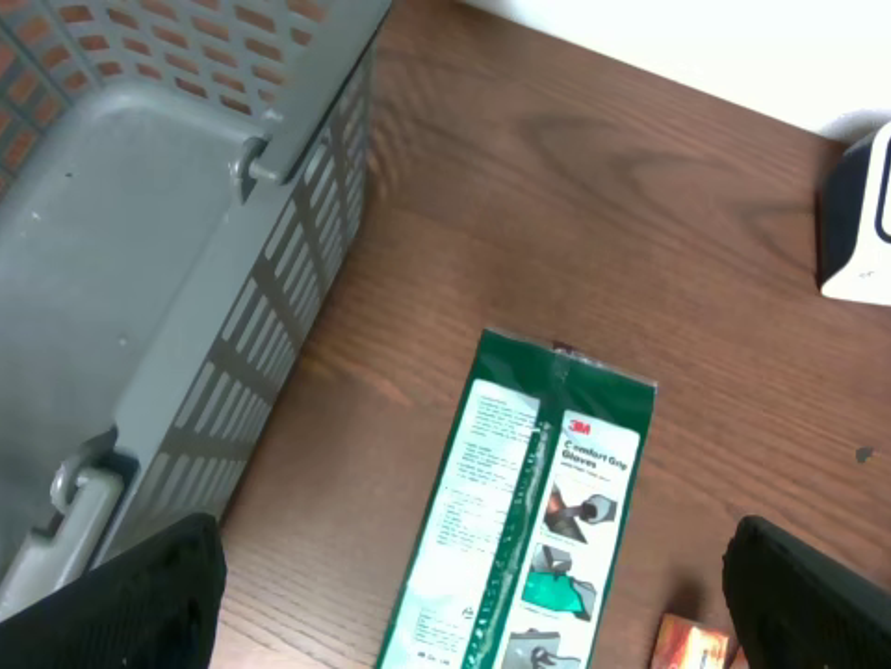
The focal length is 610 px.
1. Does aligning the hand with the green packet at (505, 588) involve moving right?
Yes.
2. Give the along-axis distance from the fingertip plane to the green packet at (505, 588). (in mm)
217 mm along the approach axis.
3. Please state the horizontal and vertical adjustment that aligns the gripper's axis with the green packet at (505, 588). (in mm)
Move 24 mm to the right and 258 mm down.
